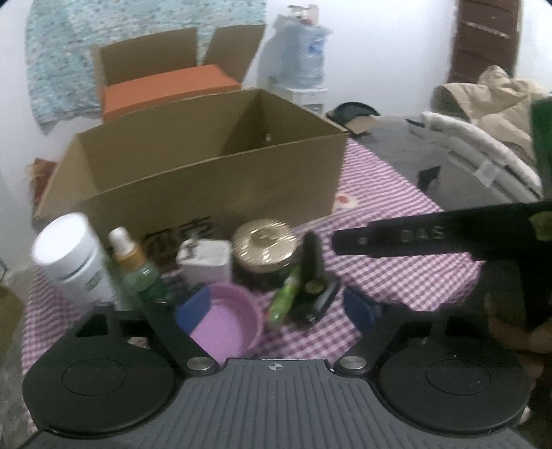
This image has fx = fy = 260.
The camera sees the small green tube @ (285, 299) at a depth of 0.7 ft.
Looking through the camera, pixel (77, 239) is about 0.4 ft away.
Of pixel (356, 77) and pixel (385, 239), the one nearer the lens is pixel (385, 239).
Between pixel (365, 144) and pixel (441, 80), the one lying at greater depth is pixel (441, 80).
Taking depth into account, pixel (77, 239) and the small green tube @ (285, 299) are 0.6 ft apart.
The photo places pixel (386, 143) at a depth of 5.6 ft.
